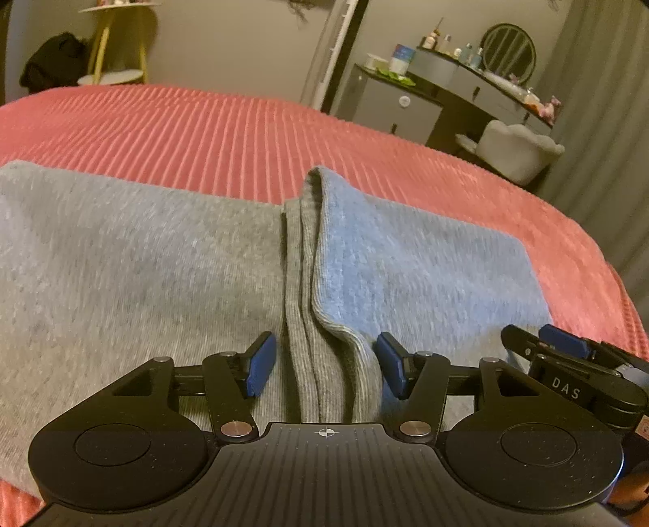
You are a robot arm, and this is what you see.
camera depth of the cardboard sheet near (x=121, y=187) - no cardboard sheet visible
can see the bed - yes
